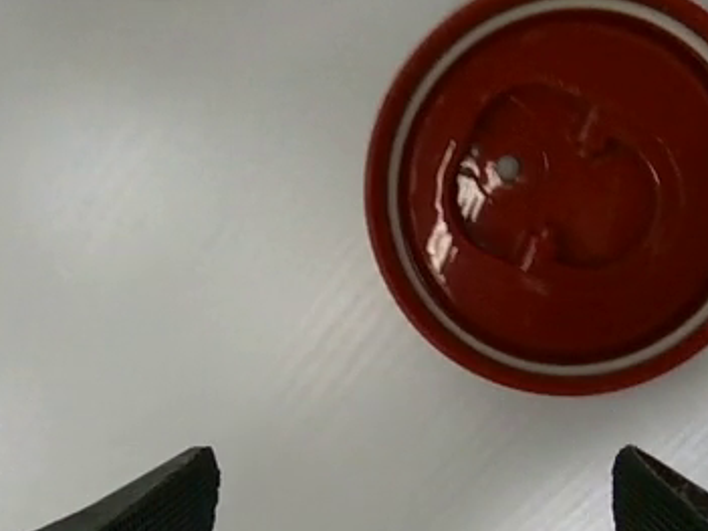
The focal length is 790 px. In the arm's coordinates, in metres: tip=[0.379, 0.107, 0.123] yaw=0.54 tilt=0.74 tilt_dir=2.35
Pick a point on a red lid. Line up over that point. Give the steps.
Red lid: at (577, 170)
Where the gripper would land: (477, 378)
Offset right in the image ≈ 0.028 m
Offset up in the image ≈ 0.061 m
Image right, in the arm's axes = (cos(yaw), sin(yaw)) = (cos(0.54), sin(0.54)) = (0.858, 0.514)
Image up, in the arm's axes = (-sin(yaw), cos(yaw)) = (-0.514, 0.858)
Move = offset right × image right + offset up × image up = 0.028 × (0.858, 0.514) + 0.061 × (-0.514, 0.858) = (-0.007, 0.067) m
Target = tip + move = (0.379, 0.107) + (-0.007, 0.067) = (0.372, 0.174) m
Distance to move = √((-0.007)² + 0.067²) = 0.067 m
Lined up to begin with (within 0.02 m)? 0.067 ≥ 0.02, so no
